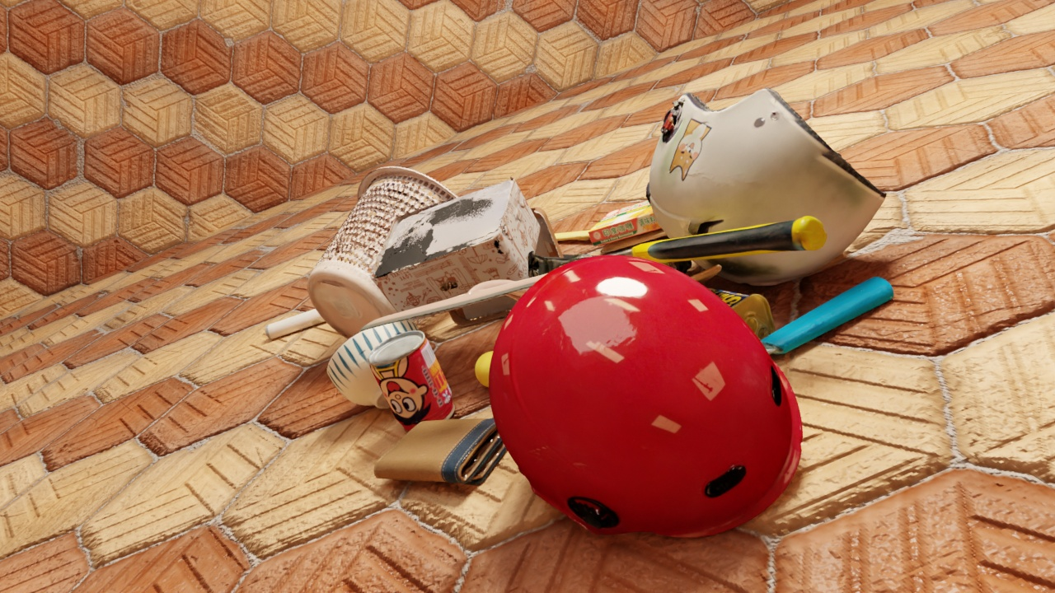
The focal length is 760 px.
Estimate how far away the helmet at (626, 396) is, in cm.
56.1
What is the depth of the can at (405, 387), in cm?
80.6
